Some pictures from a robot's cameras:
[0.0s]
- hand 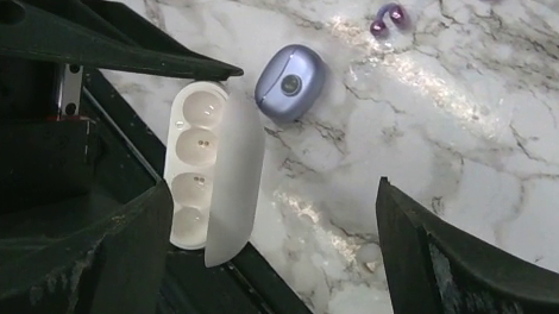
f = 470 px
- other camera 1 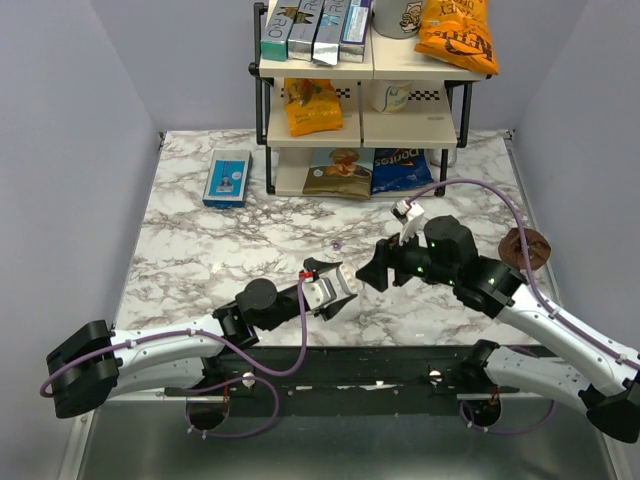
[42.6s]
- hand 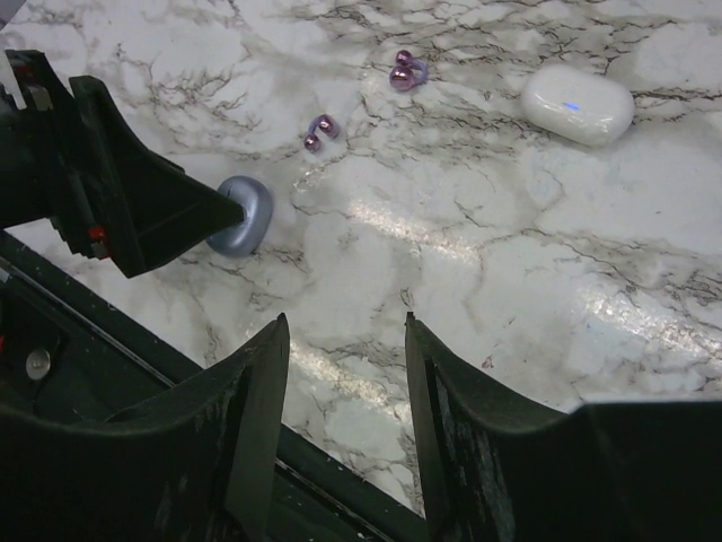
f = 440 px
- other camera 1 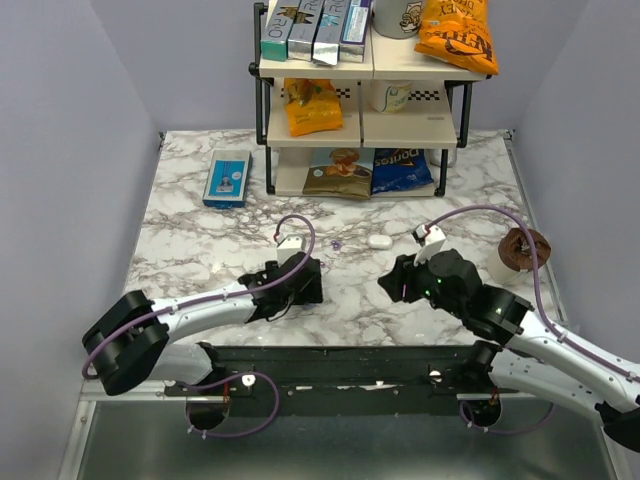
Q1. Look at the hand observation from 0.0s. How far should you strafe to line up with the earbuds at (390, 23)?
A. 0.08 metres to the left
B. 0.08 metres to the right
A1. B

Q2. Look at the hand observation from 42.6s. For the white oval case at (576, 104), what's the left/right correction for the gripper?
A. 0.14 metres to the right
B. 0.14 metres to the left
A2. A

